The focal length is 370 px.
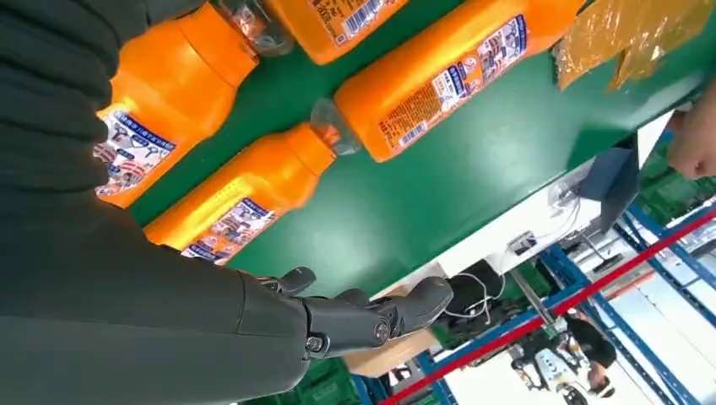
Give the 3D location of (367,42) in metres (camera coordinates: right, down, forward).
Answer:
(0.009, -0.150, 0.335)

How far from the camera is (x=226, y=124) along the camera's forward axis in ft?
1.099

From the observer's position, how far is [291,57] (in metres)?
0.315

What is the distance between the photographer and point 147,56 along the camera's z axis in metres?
0.219

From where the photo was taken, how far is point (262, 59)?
0.998 ft

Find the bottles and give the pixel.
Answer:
(438, 76)

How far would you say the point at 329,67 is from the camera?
1.106ft

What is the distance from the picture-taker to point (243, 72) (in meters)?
0.257

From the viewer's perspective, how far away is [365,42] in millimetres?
334

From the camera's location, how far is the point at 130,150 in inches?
9.71
